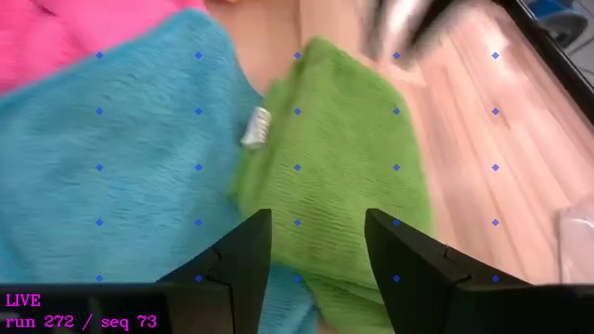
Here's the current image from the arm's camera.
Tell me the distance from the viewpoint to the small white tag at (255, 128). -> 17.0cm
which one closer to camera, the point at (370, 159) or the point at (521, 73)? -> The point at (370, 159)
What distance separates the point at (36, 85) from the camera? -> 11.6cm
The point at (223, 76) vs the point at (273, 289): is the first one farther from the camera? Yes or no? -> Yes
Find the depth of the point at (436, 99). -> 29.9cm
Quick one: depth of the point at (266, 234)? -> 9.1cm
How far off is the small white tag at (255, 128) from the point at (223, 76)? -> 3.8cm
